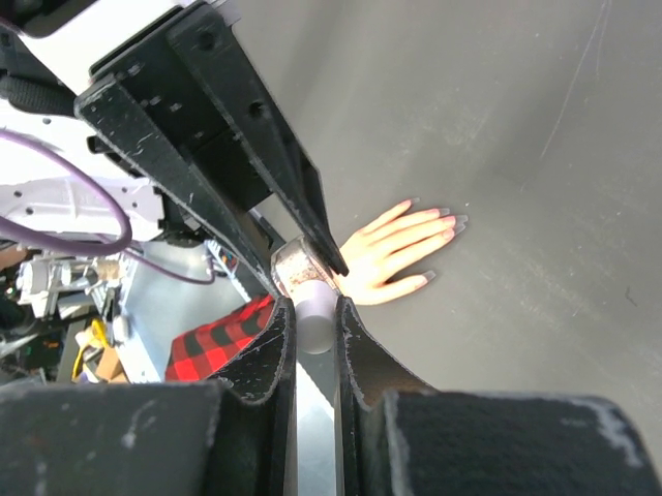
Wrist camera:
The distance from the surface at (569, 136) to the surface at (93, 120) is 355 mm.
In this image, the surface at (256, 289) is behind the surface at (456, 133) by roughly 215 mm.
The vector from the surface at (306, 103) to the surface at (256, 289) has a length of 284 mm.
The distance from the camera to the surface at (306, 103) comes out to 555 mm.
